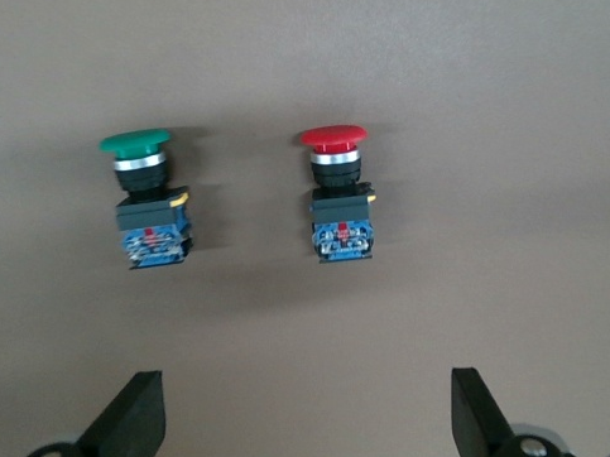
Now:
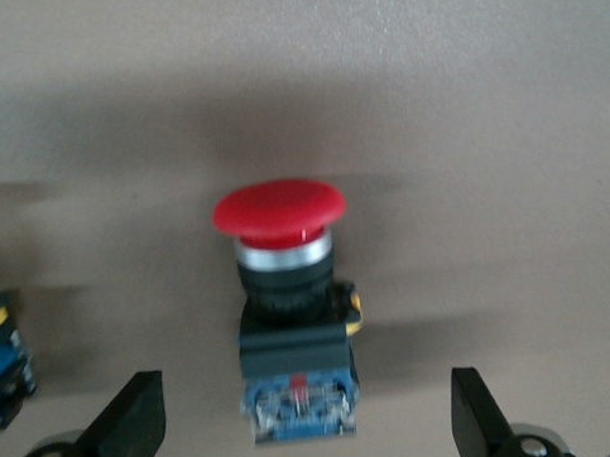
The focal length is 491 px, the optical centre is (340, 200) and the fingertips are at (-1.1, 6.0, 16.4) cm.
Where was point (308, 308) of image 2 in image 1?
[348, 187]
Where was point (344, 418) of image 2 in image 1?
[366, 248]
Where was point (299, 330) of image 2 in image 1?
[343, 198]
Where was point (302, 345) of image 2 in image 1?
[344, 206]
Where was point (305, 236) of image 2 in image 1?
[348, 146]
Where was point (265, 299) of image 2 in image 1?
[325, 181]
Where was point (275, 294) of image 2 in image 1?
[330, 178]
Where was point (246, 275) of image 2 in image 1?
[315, 168]
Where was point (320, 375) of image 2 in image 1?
[353, 223]
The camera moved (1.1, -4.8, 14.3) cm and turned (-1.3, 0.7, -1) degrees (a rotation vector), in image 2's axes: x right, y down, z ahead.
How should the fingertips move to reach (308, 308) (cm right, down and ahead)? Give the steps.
Match in image 1: (348, 187)
Lens distortion: small
Corrected for the turn = (348, 187) rotated by (1.3, -0.7, 1) degrees = (342, 176)
Parallax in y = 176 - 308 = -132 px
Pixels from centre = 176 - 200 = -24 px
Depth = (focal length * move down - pixels from centre * move ahead) / parallax = (491 * (-4.8) - (-24) * 14.3) / (-132) = (-2356.8 - (-343.2)) / (-132) = -2013.6 / (-132) = 15.3 cm
Right of the camera = (x - centre x) * depth / focal length = (308 - 340) * 15.3 / 491 = -1.0 cm
Down from the camera = (y - centre y) * depth / focal length = (308 - 200) * 15.3 / 491 = 3.4 cm
From the fingertips = (right, down, depth) - fingertips = (-1.0, 3.4, 15.3) - (-1.1, 6.0, 16.4) = (0.1, -2.6, -1.1) cm
Between the fingers? no
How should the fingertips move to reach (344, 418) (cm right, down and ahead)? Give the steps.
Match in image 1: (366, 248)
Lens distortion: small
Corrected for the turn = (366, 248) rotated by (1.3, -0.7, 1) degrees = (359, 237)
Parallax in y = 237 - 418 = -181 px
Pixels from centre = 237 - 200 = 37 px
Depth = (focal length * move down - pixels from centre * move ahead) / parallax = (491 * (-4.8) - 37 * 14.3) / (-181) = (-2356.8 - 529.1) / (-181) = -2885.9 / (-181) = 15.9 cm
Right of the camera = (x - centre x) * depth / focal length = (344 - 340) * 15.9 / 491 = 0.1 cm
Down from the camera = (y - centre y) * depth / focal length = (418 - 200) * 15.9 / 491 = 7.1 cm
From the fingertips = (right, down, depth) - fingertips = (0.1, 7.1, 15.9) - (-1.1, 6.0, 16.4) = (1.2, 1.1, -0.5) cm
Between the fingers? maybe
